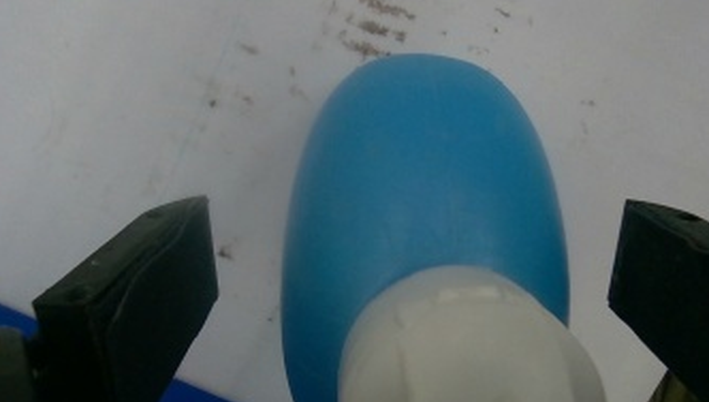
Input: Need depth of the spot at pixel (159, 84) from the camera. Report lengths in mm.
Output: 225
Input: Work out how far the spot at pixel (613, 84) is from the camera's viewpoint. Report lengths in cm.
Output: 23.5
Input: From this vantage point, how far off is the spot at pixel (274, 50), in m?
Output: 0.225
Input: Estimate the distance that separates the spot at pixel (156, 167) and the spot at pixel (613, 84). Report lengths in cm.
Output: 23.7
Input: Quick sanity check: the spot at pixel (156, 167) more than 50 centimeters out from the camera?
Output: no
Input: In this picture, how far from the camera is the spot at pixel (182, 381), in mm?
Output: 252
